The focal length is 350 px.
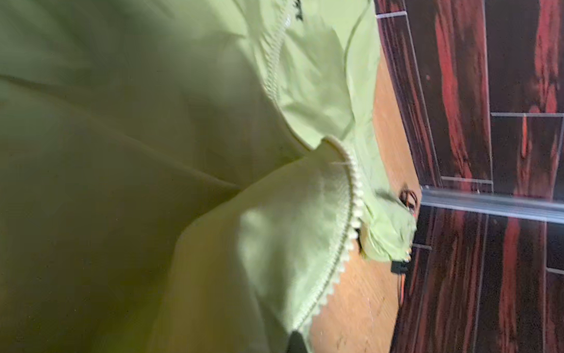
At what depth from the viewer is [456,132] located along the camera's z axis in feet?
2.431

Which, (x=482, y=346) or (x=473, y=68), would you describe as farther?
(x=482, y=346)

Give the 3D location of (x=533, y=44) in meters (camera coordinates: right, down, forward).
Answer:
(0.377, -0.188, 0.526)

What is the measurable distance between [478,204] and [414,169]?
19.4cm

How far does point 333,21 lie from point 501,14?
11.97 inches

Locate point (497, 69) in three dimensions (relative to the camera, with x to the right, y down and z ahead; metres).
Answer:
(0.358, -0.167, 0.583)

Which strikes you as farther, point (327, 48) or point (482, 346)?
point (482, 346)

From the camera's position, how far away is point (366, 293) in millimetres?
609

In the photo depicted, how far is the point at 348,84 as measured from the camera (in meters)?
0.405

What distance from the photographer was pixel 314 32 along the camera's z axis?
0.350 meters

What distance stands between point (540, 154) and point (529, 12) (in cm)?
31.2

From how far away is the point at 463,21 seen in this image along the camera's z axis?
54.2cm

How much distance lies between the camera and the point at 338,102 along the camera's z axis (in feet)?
1.246

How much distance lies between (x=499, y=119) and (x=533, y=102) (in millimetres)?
66

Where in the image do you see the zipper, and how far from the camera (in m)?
(349, 226), 0.120 m

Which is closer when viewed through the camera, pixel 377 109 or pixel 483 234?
pixel 377 109

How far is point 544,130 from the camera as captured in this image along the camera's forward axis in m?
0.647

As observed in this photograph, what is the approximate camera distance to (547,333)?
2.302ft
